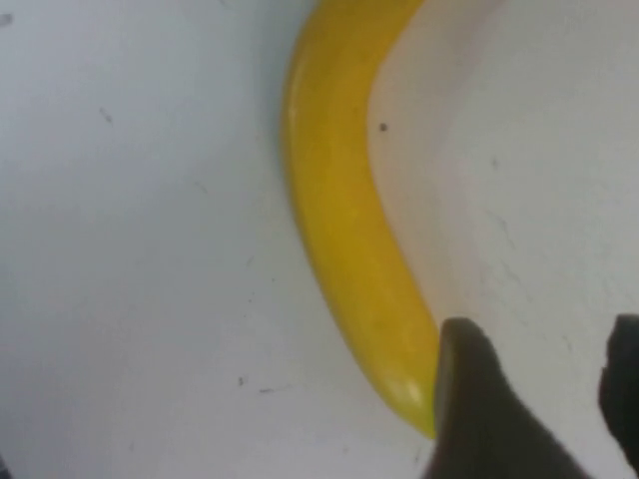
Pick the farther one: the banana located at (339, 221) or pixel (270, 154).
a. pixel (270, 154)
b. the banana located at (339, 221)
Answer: a
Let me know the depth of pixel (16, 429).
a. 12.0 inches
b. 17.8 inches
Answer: a
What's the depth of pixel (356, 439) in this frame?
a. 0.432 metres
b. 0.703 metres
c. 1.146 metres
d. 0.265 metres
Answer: d
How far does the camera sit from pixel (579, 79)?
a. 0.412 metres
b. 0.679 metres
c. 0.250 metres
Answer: c
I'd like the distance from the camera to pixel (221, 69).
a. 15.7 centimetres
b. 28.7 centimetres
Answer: b
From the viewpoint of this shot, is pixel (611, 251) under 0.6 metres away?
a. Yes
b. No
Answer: a
